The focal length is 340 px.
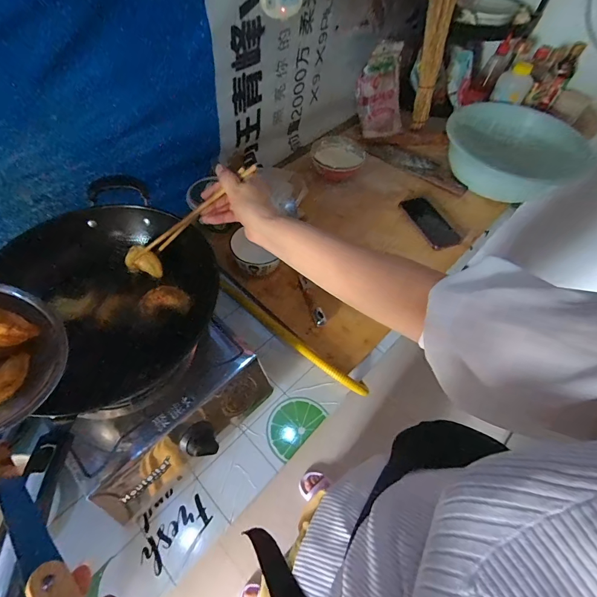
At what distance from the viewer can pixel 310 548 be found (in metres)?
0.365

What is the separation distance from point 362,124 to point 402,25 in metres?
0.253

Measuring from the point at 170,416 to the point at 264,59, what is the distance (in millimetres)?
691

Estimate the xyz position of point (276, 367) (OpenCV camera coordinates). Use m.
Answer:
(-0.048, 0.138, 0.677)

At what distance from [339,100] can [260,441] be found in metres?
0.890

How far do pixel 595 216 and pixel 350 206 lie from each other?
2.854 feet

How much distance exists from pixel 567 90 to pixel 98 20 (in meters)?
1.277

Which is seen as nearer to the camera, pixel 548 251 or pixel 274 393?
pixel 274 393

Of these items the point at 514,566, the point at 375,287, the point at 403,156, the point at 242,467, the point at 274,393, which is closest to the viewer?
the point at 514,566

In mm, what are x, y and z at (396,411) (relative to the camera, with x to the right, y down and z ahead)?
(355, 424, 1307)

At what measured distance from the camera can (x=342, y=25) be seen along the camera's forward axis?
30.80 inches

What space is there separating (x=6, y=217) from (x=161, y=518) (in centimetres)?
51.9

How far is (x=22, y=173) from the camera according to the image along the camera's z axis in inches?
18.96

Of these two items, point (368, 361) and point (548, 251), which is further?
point (548, 251)

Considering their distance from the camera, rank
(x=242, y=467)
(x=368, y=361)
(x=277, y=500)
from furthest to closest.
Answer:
(x=277, y=500) → (x=368, y=361) → (x=242, y=467)

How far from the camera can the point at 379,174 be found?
0.943 metres

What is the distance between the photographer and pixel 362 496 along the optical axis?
1.260 feet

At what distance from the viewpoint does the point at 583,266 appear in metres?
1.247

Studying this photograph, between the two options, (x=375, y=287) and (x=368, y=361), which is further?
(x=368, y=361)

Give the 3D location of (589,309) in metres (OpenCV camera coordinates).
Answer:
(0.217, 0.009, 0.273)

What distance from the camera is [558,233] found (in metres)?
1.213

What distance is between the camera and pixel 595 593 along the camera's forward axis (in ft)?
0.533

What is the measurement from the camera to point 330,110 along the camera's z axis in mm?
947
